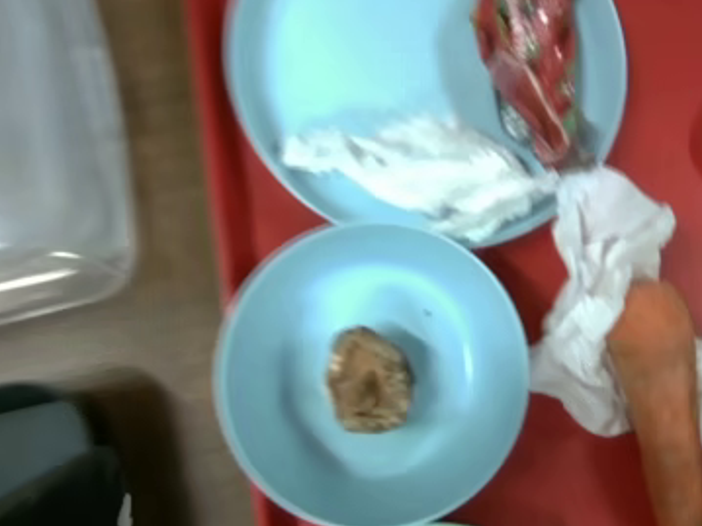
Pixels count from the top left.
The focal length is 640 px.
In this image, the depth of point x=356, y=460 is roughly twenty-eight centimetres.
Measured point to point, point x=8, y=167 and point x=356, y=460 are twenty centimetres apart.
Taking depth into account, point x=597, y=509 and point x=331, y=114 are twenty-two centimetres apart.
